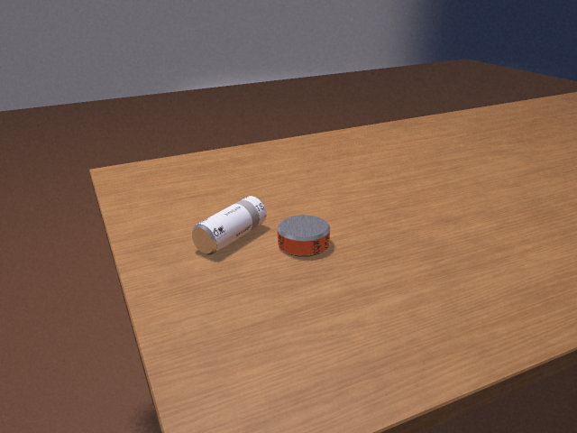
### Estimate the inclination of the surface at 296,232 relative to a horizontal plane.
Approx. 1°

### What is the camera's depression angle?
Approx. 26°

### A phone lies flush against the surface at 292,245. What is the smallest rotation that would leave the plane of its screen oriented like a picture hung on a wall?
Approx. 0°

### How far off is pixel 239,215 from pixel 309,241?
Approx. 12.8 cm

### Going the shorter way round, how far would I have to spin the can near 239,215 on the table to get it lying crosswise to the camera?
Approx. 55°

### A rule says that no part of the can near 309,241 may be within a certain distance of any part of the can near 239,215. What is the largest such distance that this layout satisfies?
Approx. 4.4 cm

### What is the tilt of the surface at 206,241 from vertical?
Approx. 1°

